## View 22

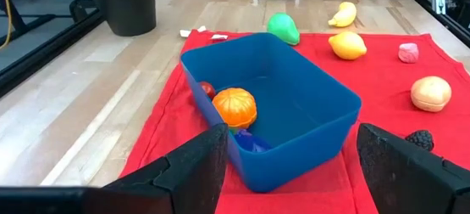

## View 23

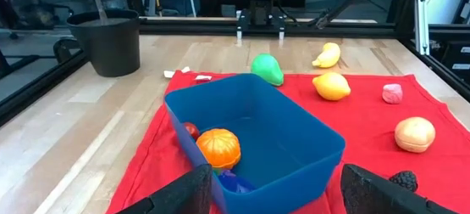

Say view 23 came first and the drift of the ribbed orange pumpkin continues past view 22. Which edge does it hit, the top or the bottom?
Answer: the top
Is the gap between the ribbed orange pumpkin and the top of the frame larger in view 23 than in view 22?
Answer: yes
